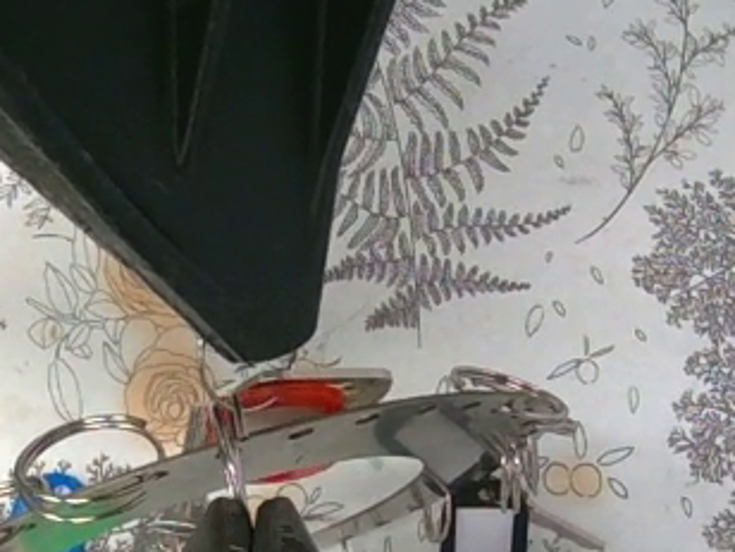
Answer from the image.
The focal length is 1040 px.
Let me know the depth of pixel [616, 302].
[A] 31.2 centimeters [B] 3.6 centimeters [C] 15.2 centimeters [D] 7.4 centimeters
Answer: [A] 31.2 centimeters
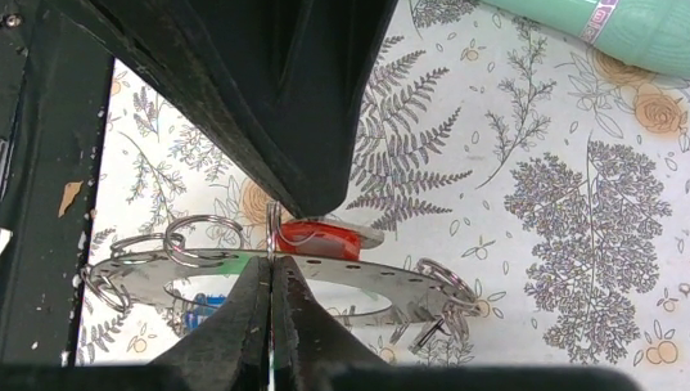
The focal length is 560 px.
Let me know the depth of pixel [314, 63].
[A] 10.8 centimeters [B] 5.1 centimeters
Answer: [A] 10.8 centimeters
